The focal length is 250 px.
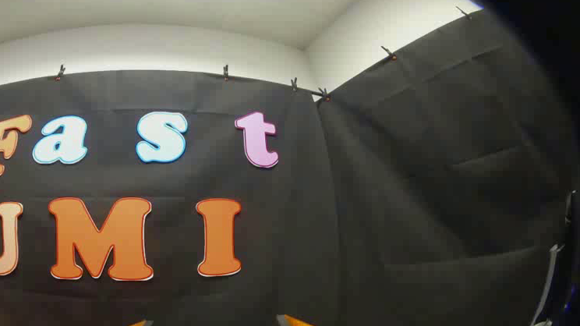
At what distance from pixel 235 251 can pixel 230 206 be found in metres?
0.196

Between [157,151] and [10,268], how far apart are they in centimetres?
79.0

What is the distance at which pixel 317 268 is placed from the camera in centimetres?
100.7

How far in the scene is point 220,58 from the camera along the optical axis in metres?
1.905

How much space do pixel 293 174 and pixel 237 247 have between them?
44.8cm

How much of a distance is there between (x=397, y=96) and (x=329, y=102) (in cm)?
44.0

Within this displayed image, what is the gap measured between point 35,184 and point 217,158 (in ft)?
2.416

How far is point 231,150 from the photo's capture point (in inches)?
39.91

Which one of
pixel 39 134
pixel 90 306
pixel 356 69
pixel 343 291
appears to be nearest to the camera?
pixel 90 306

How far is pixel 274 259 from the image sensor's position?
0.916 meters

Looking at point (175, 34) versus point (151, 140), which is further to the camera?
point (175, 34)

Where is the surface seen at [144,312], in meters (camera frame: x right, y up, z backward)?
(-0.457, -0.561, -0.583)

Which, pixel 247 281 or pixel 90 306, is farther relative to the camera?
pixel 247 281

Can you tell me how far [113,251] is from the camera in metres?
0.618

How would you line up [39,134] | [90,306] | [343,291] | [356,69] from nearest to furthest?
[90,306] < [39,134] < [343,291] < [356,69]

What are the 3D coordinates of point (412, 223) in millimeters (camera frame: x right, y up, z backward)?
(514, -238, -910)

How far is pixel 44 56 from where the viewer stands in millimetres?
1115

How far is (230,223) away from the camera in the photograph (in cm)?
88.2

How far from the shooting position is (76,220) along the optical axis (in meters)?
0.588

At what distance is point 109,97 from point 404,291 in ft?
4.998

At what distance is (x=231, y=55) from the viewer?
1988 millimetres

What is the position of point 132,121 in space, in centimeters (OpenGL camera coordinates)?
(-60.4, 22.3, -85.4)

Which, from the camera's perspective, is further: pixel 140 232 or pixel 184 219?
pixel 184 219
